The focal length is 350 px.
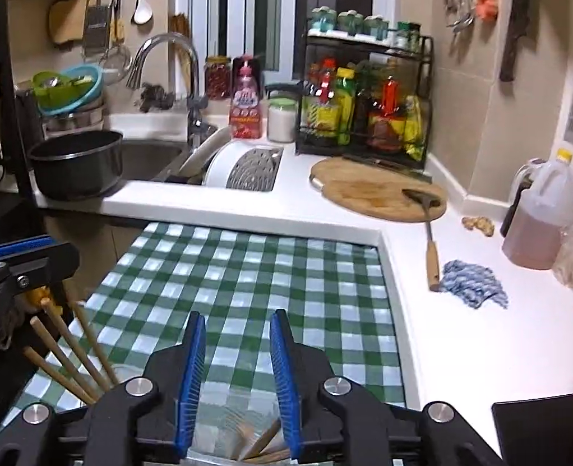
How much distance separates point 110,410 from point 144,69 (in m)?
1.263

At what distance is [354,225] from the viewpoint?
2.223 ft

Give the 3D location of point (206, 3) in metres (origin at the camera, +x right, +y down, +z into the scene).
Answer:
(-0.264, -0.861, 1.052)

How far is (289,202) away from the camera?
0.738m

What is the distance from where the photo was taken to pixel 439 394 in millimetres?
345

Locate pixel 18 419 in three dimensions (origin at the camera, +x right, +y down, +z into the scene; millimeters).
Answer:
(-59, 43, 52)

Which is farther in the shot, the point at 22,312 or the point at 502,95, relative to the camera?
the point at 22,312

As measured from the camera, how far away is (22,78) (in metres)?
0.890

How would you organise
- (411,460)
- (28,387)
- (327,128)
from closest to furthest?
1. (411,460)
2. (28,387)
3. (327,128)

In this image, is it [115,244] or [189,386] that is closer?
[189,386]

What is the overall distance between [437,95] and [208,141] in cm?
68.5

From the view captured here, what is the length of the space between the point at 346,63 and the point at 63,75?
1011mm

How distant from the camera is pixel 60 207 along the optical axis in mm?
692

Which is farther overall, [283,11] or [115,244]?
[283,11]

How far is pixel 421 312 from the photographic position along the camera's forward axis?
1.531 feet

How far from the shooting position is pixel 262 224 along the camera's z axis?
686 millimetres

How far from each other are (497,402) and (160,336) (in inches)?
18.06

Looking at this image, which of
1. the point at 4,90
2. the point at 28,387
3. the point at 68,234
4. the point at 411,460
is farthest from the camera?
the point at 68,234

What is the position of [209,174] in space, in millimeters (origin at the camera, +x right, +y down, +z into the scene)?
(-182, -141, 800)

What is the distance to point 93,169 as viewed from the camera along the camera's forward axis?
622 millimetres

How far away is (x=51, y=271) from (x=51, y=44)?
4.607 ft

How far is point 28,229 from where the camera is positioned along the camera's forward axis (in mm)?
690

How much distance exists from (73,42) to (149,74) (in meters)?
0.376
